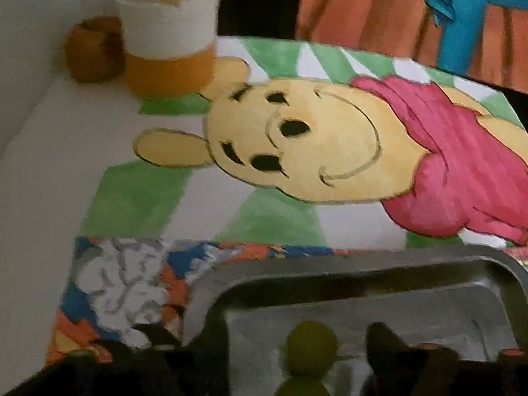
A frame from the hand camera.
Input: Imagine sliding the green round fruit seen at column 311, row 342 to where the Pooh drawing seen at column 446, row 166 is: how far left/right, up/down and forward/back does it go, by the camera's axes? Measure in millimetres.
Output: 114 mm to the right, 106 mm up, 112 mm forward
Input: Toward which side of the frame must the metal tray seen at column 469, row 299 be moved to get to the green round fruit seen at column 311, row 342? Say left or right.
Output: left
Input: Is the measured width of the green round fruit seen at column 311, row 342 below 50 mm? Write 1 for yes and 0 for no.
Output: 1
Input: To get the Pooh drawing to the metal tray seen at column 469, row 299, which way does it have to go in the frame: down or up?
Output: down
